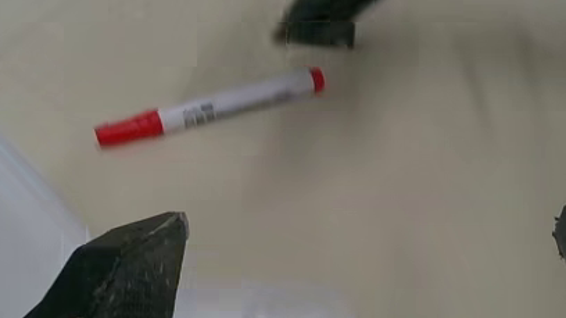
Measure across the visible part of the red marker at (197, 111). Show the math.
Actual size ~ 12.4 cm
Endpoints: (98, 138), (323, 78)
Apparent size = sqrt((323 - 98)**2 + (138 - 78)**2) = 233 px
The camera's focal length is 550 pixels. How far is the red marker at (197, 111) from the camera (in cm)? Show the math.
Distance from the camera = focal length * actual size / apparent size = 550 * 12.4 / 233 = 29.3 cm
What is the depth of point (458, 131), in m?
0.29
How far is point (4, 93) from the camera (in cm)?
30.1
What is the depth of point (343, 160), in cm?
27.0
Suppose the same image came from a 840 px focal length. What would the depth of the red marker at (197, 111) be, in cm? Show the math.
Distance from the camera = focal length * actual size / apparent size = 840 * 12.4 / 233 = 44.7 cm
